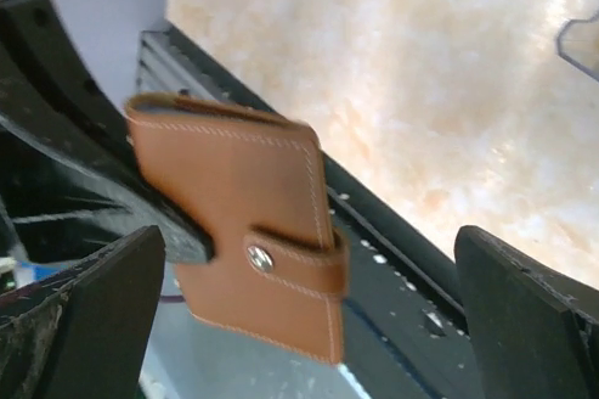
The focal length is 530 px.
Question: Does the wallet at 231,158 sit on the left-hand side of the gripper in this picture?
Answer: yes

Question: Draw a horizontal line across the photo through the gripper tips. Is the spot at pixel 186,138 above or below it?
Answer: above

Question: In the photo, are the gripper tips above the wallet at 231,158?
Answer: no

